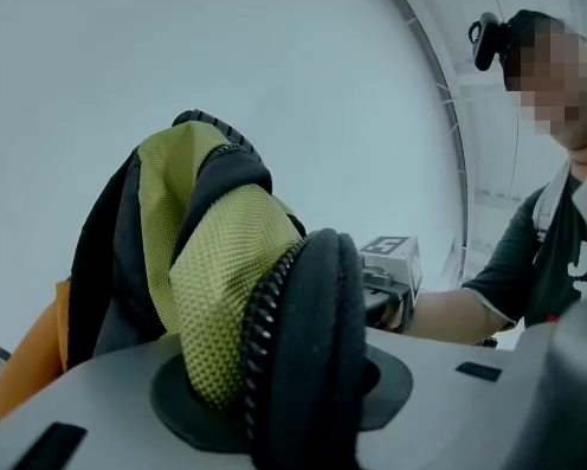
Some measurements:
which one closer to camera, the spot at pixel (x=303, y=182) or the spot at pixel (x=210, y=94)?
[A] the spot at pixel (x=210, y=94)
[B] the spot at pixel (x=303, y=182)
A
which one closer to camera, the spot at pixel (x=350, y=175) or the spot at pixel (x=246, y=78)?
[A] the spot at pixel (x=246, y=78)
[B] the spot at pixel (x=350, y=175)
A
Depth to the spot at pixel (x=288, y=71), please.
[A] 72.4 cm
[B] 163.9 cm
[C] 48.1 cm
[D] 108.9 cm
C
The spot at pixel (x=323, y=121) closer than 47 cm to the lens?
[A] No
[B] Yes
A
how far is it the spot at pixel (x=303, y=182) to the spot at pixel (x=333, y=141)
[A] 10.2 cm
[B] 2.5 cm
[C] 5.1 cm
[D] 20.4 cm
D
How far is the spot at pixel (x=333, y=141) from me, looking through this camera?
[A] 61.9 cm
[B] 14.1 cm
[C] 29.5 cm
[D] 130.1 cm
A
